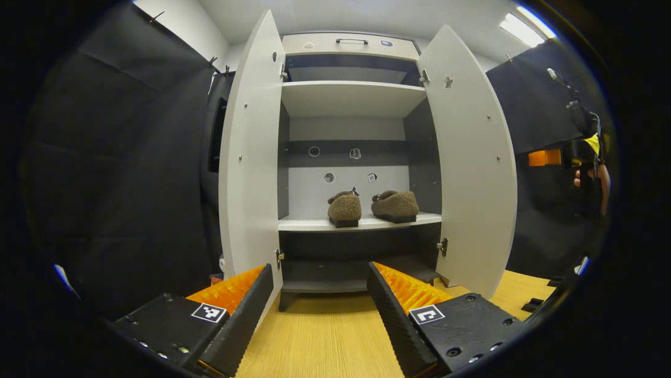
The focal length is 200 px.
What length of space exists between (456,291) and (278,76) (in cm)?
98.2

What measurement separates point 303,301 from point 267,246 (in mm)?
360

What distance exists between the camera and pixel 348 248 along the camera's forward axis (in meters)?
0.758

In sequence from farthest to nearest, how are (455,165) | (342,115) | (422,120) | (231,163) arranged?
(342,115) > (422,120) > (455,165) > (231,163)

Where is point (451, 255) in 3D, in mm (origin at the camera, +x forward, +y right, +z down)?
(450, 324, 214)

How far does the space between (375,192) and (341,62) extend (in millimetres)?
614

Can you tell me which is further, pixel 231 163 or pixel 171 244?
pixel 171 244

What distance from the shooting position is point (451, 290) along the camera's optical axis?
1.666 ft

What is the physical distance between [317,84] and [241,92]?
326mm

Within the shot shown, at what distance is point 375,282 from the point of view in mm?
131

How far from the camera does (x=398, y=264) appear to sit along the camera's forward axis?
2.002 ft

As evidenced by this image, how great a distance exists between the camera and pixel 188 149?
2.663 feet

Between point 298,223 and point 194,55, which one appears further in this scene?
point 194,55

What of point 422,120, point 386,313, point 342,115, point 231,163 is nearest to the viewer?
point 386,313

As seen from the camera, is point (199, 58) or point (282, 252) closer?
point (282, 252)

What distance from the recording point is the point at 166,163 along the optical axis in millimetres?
657

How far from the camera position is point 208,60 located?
85.6 centimetres

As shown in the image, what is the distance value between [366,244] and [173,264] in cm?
90.6

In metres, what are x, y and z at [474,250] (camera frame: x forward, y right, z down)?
(0.353, 0.327, 0.166)

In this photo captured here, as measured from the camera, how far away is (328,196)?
797 millimetres

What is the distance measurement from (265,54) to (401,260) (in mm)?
834

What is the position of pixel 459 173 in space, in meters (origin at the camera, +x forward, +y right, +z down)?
(0.432, 0.321, -0.043)

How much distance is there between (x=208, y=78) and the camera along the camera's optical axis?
900 millimetres
